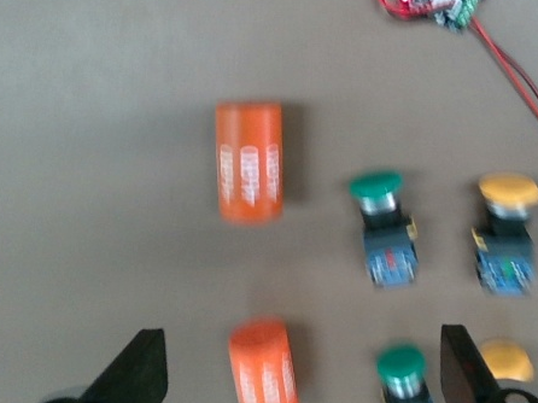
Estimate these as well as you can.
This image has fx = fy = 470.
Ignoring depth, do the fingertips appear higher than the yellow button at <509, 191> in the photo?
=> no
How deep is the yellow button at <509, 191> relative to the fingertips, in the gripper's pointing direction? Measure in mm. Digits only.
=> 155
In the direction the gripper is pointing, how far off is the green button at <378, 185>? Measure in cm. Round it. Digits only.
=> 16
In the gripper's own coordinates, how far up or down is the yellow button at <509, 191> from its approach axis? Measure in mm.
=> 28 up
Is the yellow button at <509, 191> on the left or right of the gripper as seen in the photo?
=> right
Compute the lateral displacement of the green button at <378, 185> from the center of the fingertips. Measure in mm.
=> 39 to the right
